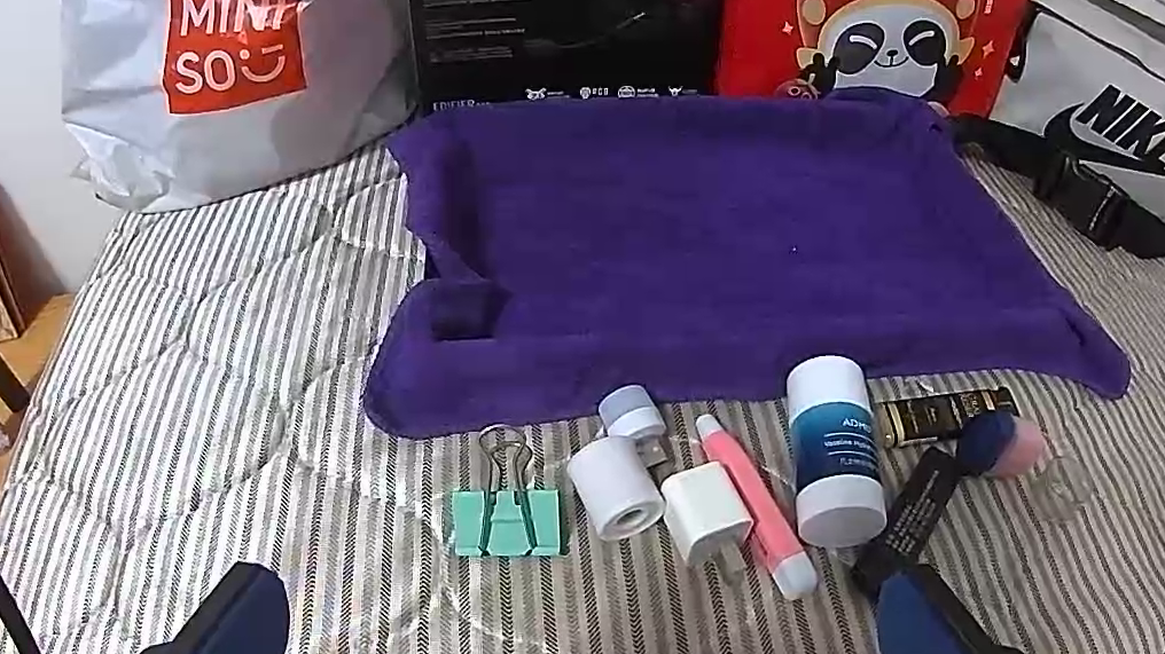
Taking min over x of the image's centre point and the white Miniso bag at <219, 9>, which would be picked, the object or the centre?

the object

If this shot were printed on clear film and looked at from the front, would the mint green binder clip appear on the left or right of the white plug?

left

